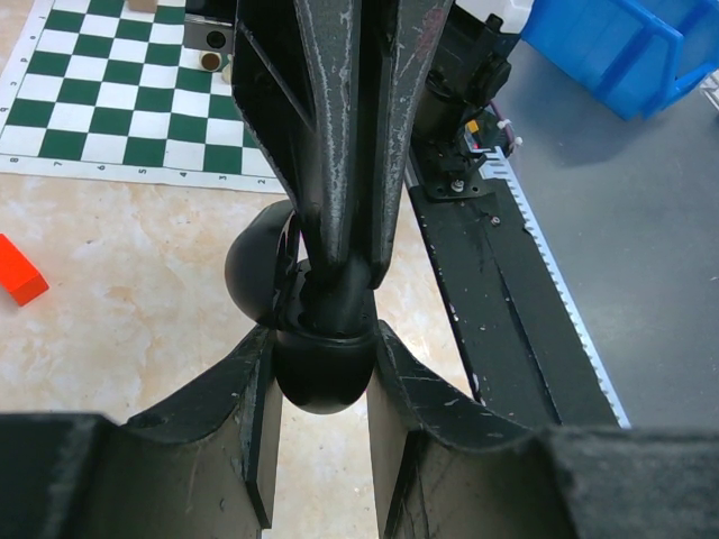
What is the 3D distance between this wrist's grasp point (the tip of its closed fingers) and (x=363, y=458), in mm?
245

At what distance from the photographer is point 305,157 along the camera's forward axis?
12.4cm

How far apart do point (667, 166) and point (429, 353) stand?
0.434m

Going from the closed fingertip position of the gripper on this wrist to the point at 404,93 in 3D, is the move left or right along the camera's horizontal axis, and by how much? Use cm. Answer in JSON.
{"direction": "right", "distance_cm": 2.2}

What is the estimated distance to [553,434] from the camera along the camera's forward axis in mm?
35

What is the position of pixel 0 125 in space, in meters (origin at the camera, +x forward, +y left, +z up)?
(0.428, 0.338, 0.136)

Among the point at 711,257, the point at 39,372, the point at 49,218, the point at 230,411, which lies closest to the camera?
the point at 230,411

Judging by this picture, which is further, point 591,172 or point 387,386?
point 591,172

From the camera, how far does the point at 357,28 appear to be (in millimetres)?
107

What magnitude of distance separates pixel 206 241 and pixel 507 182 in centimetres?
33.1

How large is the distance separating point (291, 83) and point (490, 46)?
350 mm

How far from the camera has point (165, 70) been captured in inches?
20.24

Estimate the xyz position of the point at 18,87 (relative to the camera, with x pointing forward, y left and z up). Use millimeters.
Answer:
(455, 341, 183)

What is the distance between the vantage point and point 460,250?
482 millimetres

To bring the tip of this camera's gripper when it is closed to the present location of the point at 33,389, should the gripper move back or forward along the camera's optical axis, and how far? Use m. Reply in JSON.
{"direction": "forward", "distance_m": 0.177}

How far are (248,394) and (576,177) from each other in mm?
575

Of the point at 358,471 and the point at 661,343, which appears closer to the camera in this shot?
the point at 358,471

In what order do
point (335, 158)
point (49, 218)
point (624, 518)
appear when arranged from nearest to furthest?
point (624, 518) → point (335, 158) → point (49, 218)

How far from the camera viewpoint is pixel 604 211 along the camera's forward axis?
560 mm

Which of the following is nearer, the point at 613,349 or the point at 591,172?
the point at 613,349

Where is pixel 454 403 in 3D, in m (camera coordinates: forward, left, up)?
(0.085, -0.016, -0.023)

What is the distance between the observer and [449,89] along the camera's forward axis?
18.16 inches

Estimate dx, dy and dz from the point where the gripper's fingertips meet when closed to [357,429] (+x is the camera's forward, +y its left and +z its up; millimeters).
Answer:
(223, -10, -103)

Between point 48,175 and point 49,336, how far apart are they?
158mm

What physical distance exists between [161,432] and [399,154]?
7.7cm

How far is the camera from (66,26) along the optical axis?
51.4 cm

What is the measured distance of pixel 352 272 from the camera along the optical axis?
0.371ft
